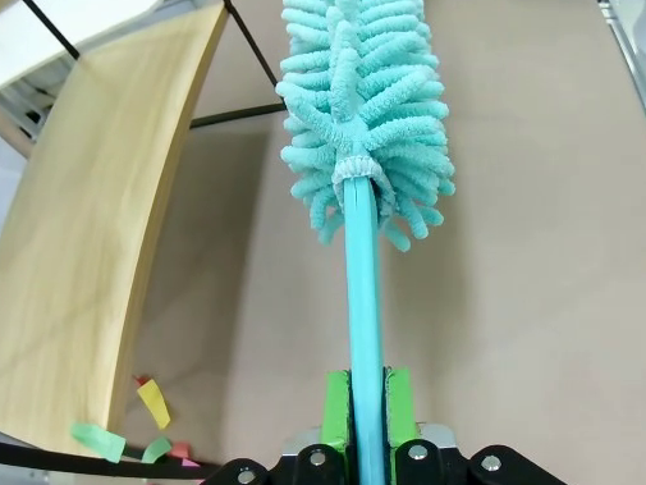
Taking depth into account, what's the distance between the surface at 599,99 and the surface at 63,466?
approximately 54.3cm
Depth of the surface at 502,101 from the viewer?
approximately 44.2cm
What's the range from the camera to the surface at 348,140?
approximately 15.3cm
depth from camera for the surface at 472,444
approximately 31.8cm
